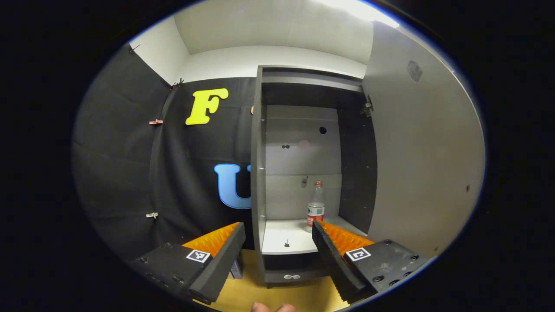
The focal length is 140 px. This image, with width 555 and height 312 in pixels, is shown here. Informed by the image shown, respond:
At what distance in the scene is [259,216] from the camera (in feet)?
1.076

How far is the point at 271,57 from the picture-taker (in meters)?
0.889

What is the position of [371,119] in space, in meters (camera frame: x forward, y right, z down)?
(0.353, 0.305, -0.138)

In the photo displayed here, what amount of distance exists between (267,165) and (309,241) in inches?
15.59

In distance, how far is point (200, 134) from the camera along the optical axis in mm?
768

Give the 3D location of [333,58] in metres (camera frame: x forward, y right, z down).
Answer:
(0.908, 0.543, -1.069)

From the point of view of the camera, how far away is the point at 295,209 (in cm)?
59.5

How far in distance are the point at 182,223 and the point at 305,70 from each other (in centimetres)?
117.0

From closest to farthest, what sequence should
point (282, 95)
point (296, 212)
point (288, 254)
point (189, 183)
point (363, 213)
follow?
point (288, 254) → point (363, 213) → point (282, 95) → point (296, 212) → point (189, 183)

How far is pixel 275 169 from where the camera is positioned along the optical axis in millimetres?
612

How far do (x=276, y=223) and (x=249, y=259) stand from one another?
390 mm

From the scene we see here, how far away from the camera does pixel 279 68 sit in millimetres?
353

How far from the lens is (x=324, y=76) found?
0.371m

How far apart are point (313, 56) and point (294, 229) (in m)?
1.465

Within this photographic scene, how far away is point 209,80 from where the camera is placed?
81.8 cm

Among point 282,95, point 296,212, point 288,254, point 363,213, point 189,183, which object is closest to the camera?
point 288,254

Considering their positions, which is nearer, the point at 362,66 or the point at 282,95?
the point at 282,95

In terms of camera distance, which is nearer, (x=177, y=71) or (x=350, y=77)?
(x=350, y=77)

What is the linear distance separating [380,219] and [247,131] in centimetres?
80.0

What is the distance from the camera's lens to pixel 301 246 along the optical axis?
0.357 m

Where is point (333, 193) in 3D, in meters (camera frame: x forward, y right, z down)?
(0.602, 0.272, 0.196)

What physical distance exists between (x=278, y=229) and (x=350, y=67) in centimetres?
153.3

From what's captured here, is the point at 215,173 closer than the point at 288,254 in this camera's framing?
No
